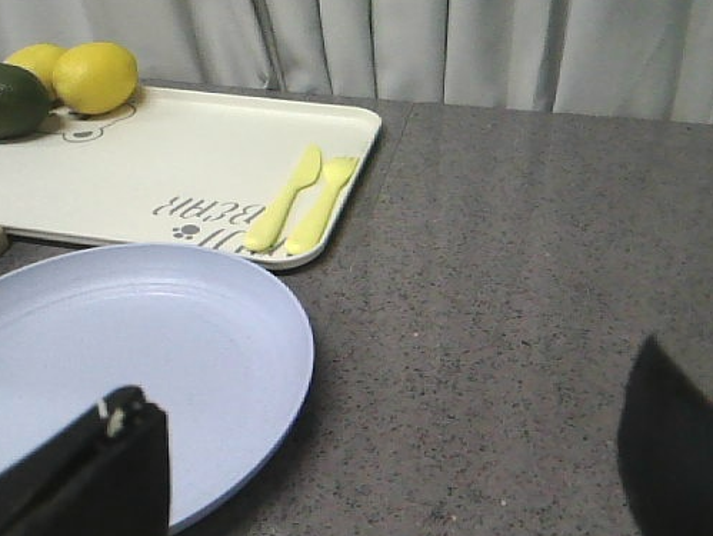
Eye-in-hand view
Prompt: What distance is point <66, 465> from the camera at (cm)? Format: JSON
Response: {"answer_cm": 9.0}

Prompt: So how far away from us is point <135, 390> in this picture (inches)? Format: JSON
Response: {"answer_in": 4.4}

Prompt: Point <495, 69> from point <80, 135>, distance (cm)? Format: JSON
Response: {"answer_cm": 40.6}

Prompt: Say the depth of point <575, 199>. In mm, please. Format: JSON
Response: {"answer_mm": 568}

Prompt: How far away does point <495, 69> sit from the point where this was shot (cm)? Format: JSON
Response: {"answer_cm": 70.6}

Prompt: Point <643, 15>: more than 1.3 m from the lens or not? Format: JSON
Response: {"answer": false}

